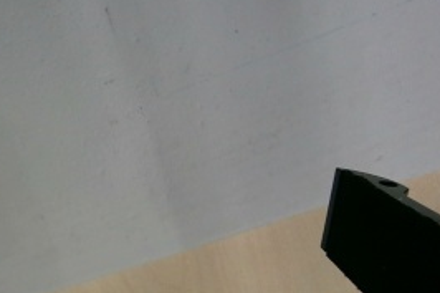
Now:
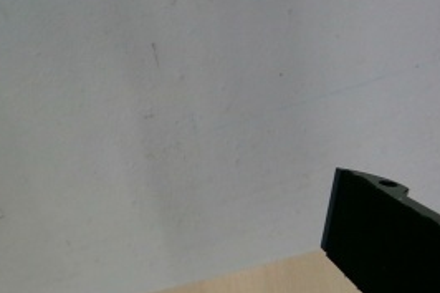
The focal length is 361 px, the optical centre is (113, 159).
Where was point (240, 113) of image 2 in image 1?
[200, 73]
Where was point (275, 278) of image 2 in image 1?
[259, 250]
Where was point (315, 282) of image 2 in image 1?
[301, 252]
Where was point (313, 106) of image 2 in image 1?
[273, 62]
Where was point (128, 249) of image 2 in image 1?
[102, 221]
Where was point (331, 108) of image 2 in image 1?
[292, 63]
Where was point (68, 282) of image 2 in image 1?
[46, 259]
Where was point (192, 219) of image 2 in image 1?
[164, 186]
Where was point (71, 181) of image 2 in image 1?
[39, 152]
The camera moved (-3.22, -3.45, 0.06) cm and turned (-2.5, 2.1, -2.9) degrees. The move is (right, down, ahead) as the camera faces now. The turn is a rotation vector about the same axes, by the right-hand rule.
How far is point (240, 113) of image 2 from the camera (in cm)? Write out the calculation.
In image 1: (200, 73)
Lens distortion: small
With the camera's turn undone = (200, 73) rotated by (2.5, -2.1, 2.9) degrees = (192, 61)
Shift in y = 61 − 113 = -52 px
Pixels from centre = 61 − 159 = -98 px
Depth = (focal length × move down − pixels from centre × move ahead) / shift = (361 × (-3.45) − (-98) × 0.06) / (-52) = (-1245.45 − (-5.88)) / (-52) = -1239.57 / (-52) = 23.8 cm
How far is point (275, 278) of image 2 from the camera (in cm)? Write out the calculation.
In image 1: (259, 250)
Lens distortion: small
With the camera's turn undone = (259, 250) rotated by (2.5, -2.1, 2.9) degrees = (238, 239)
Shift in y = 239 − 278 = -39 px
Pixels from centre = 239 − 159 = 80 px
Depth = (focal length × move down − pixels from centre × move ahead) / shift = (361 × (-3.45) − 80 × 0.06) / (-39) = (-1245.45 − 4.8) / (-39) = -1250.25 / (-39) = 32.1 cm
